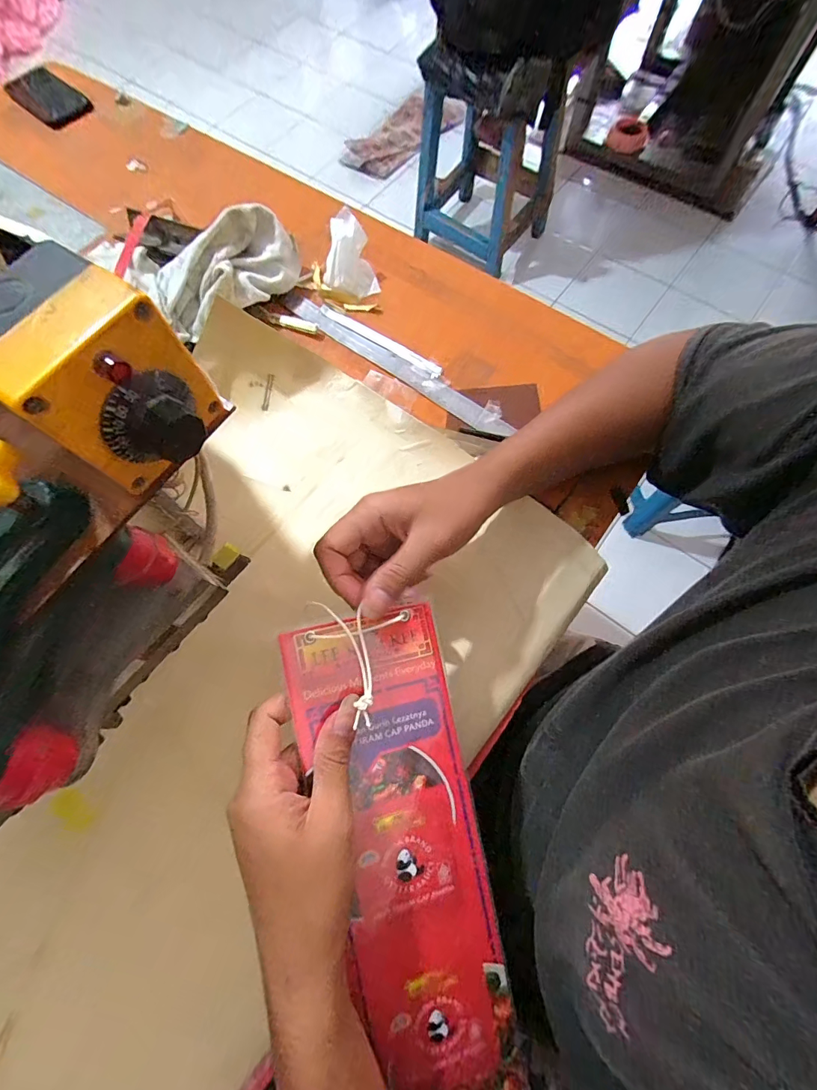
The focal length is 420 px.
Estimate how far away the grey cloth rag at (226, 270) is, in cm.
48.0
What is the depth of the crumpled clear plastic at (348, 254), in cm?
49.7
